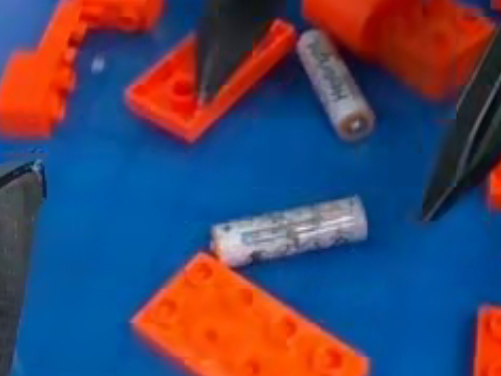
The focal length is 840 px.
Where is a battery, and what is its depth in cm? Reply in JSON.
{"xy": [317, 226], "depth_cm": 24.4}
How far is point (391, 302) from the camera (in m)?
0.24
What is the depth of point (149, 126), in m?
0.29
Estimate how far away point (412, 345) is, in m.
0.23
